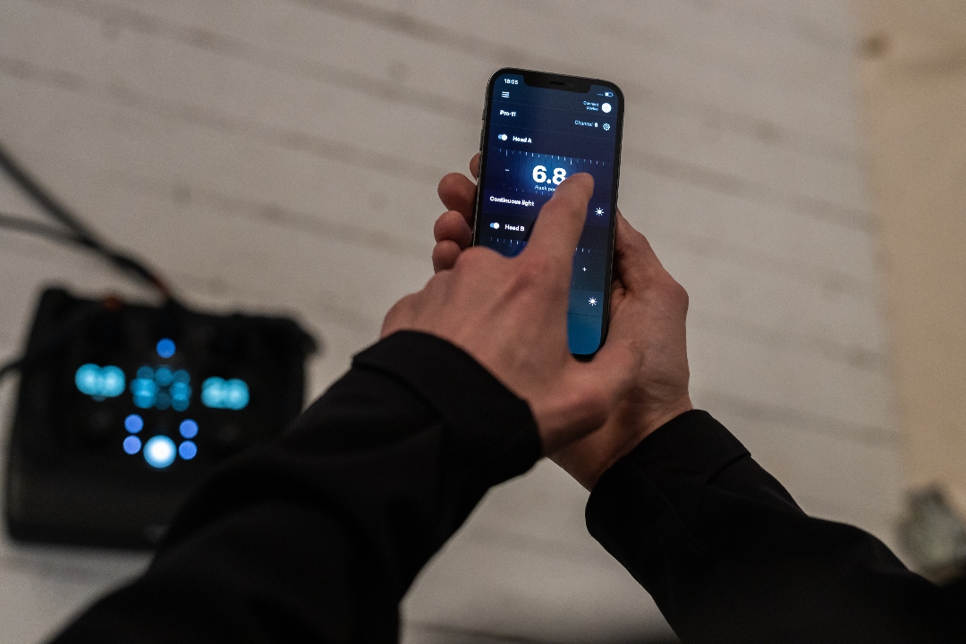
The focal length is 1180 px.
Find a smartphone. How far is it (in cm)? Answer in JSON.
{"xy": [540, 163], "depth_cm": 58.4}
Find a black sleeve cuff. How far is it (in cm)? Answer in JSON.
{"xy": [666, 465], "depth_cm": 57.2}
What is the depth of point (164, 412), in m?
0.716
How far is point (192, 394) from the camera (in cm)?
72.4
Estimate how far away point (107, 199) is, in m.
0.831
